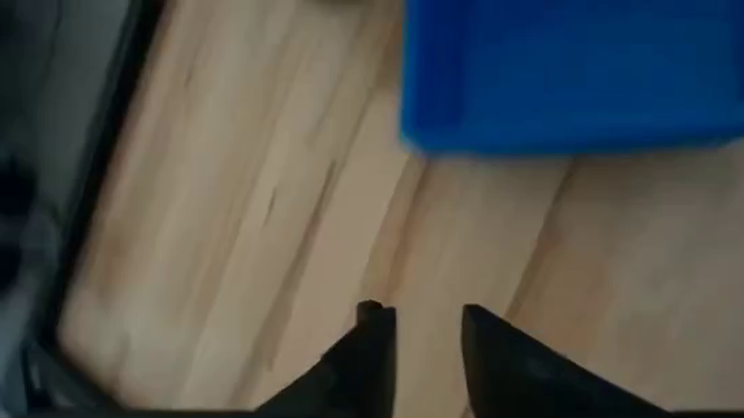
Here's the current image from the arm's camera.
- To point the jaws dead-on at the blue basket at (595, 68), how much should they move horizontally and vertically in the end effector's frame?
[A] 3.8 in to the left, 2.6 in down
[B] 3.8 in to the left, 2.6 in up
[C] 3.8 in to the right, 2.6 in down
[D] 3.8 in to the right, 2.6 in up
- D
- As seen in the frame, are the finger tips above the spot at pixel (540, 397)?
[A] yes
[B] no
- A
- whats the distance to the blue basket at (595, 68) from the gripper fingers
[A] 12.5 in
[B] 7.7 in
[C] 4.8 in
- B
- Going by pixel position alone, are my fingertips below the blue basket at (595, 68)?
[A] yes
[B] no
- A
